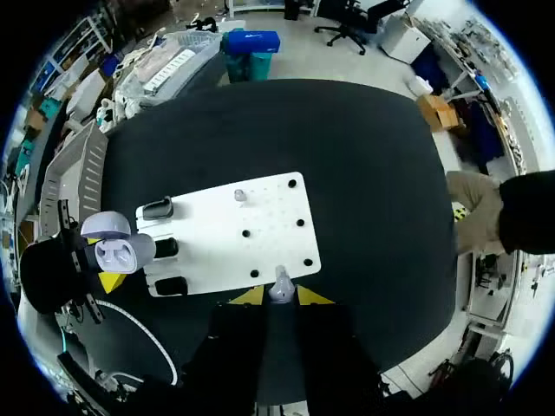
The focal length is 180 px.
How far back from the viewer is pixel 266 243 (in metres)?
0.27

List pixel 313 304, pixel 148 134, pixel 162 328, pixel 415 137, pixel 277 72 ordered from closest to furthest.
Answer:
pixel 313 304, pixel 162 328, pixel 148 134, pixel 415 137, pixel 277 72

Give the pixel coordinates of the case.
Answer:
(120, 248)

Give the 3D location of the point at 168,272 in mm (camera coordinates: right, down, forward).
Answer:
(-184, 90, 248)

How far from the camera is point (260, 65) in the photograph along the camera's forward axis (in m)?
0.88

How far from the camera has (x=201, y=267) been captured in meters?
0.25

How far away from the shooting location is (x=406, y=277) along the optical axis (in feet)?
0.94

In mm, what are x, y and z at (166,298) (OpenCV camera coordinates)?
(-201, 142, 250)

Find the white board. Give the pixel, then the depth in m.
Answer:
(227, 232), 0.262 m

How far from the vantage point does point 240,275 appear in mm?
257

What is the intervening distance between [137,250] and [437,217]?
1.627 ft

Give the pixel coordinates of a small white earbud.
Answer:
[279,282]

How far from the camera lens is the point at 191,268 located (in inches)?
9.93

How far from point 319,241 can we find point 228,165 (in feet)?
0.62

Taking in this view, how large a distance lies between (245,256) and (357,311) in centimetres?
21.8

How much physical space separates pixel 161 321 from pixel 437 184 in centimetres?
65.7

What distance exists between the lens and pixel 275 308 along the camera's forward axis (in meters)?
0.27

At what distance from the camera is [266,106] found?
29.8 cm

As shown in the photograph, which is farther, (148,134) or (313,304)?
(148,134)

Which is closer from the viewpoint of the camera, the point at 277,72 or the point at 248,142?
the point at 248,142
